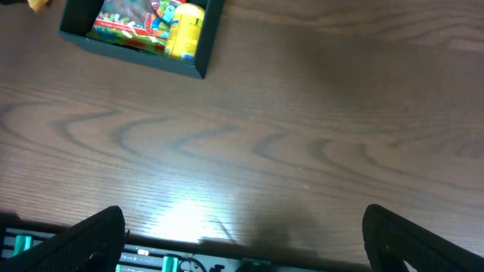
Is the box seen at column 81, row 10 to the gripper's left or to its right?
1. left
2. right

1.

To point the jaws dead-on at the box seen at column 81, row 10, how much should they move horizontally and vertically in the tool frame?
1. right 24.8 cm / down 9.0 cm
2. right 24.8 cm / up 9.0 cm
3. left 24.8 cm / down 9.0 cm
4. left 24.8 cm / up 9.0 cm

4.

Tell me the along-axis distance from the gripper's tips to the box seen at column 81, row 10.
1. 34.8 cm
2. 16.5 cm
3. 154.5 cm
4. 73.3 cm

1.

